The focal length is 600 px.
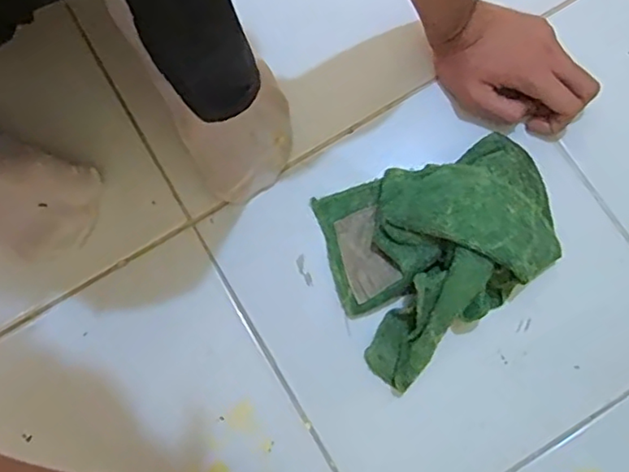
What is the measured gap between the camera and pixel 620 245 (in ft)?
1.582

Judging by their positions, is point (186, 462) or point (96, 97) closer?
point (186, 462)

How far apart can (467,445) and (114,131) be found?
392 millimetres

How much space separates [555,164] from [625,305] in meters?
0.127

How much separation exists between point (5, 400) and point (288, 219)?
0.266 m

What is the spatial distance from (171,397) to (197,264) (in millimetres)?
108

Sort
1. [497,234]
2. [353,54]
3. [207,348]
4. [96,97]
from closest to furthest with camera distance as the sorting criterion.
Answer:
[497,234] → [207,348] → [96,97] → [353,54]

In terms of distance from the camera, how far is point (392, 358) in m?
0.471

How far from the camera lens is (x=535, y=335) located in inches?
18.64

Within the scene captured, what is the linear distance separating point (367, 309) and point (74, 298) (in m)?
0.238

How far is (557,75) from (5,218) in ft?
1.488

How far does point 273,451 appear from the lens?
46.3cm

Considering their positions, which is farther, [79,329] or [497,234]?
[79,329]

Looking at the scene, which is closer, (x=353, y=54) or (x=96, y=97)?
(x=96, y=97)

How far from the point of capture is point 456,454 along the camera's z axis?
0.459m

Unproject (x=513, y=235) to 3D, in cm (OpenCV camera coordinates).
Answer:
(14.6, -0.1, 44.0)

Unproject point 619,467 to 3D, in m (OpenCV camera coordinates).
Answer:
(0.229, 0.174, 0.448)

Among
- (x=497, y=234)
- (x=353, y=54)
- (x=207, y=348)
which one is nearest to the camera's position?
(x=497, y=234)

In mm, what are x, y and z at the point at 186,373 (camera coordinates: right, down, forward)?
(-102, 109, 483)

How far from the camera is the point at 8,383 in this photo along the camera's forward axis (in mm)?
486

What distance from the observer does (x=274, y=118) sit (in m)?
0.507

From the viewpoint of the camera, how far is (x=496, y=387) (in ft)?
1.532

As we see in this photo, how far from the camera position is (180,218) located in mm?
510
